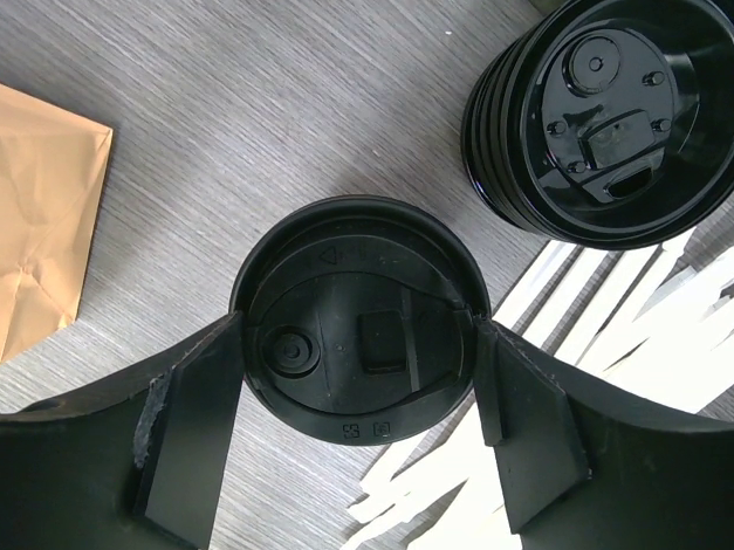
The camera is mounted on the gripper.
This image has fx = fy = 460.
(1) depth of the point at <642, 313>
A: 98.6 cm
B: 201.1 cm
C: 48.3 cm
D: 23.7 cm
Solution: D
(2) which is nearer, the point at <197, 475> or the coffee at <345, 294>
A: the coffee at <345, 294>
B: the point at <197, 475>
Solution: B
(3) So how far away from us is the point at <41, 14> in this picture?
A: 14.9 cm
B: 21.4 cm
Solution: B
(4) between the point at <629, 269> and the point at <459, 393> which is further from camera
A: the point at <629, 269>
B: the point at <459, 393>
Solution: A
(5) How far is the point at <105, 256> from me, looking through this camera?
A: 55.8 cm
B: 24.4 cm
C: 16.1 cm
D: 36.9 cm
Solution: B
